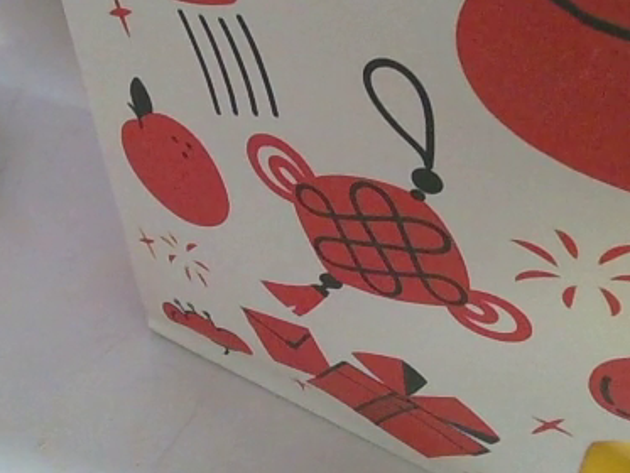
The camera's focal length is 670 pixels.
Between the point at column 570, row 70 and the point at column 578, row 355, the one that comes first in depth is the point at column 570, row 70.
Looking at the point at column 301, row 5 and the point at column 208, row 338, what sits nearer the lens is the point at column 301, row 5.
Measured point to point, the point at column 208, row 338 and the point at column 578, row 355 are 13.0 cm apart.
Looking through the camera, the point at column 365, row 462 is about 22.9 cm away.
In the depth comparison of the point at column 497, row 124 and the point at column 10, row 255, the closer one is the point at column 497, row 124.
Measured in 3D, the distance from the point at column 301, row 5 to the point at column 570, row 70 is 4.4 cm.
